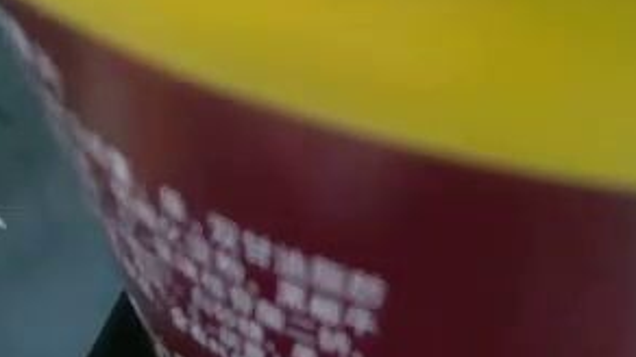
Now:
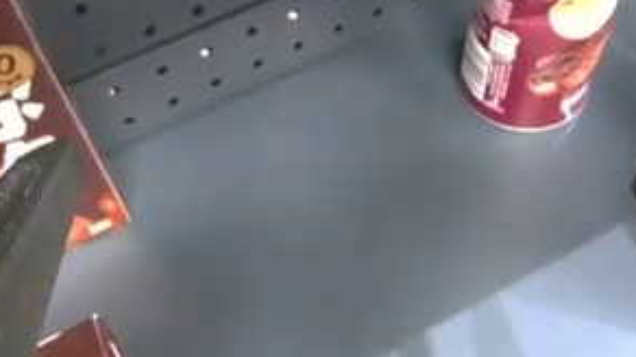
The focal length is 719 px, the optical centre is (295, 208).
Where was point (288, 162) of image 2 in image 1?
[62, 344]
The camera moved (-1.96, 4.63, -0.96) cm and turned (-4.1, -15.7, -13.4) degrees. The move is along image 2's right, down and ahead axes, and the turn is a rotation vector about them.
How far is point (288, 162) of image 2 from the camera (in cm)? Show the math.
Same point in image 1: (62, 344)
Lens distortion: small
With the camera's turn undone = (62, 344) rotated by (4.1, 15.7, 13.4) degrees = (249, 254)
Disparity in y = 254 − 162 = 92 px
Pixels from centre = 254 − 208 = 46 px
Depth = (focal length × move down − pixels from centre × move ahead) ÷ disparity = (719 × 4.63 − 46 × (-0.96)) ÷ 92 = (3328.97 − (-44.16)) ÷ 92 = 3373.13 ÷ 92 = 36.7 cm
